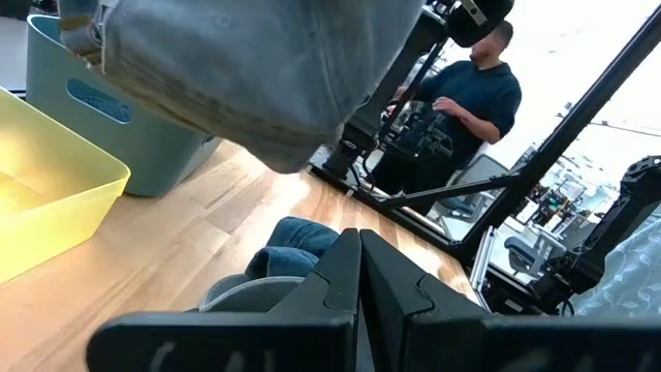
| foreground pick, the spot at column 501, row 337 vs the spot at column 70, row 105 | spot at column 501, row 337 |
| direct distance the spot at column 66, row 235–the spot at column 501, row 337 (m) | 0.294 |
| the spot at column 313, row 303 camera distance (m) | 0.061 |
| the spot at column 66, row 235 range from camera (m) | 0.240 |
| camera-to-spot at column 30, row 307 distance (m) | 0.207 |
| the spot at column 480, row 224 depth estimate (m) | 0.776 |
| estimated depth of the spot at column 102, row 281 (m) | 0.246 |
